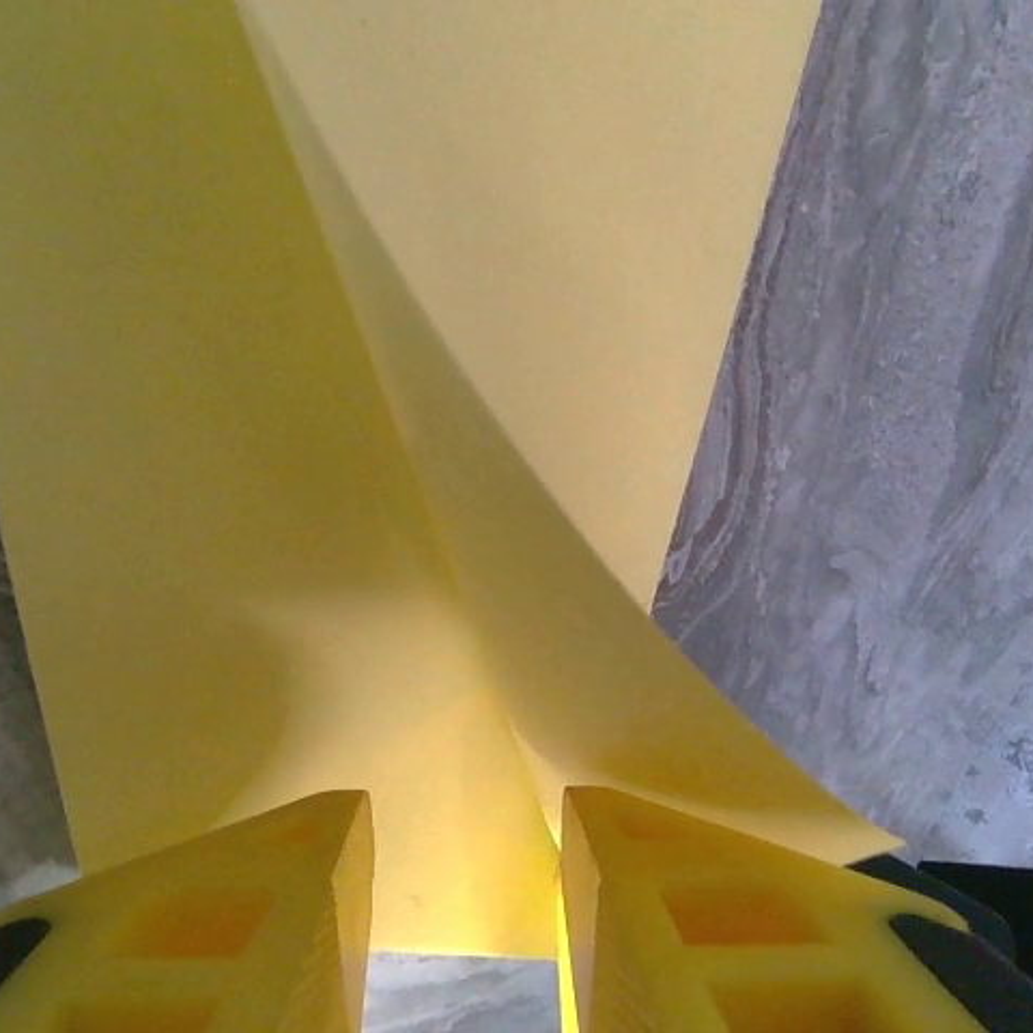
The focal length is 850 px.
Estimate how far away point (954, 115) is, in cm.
14.6
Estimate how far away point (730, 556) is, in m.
0.16
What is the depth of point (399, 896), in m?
0.12
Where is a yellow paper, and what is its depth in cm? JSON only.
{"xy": [300, 575], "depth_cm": 8.6}
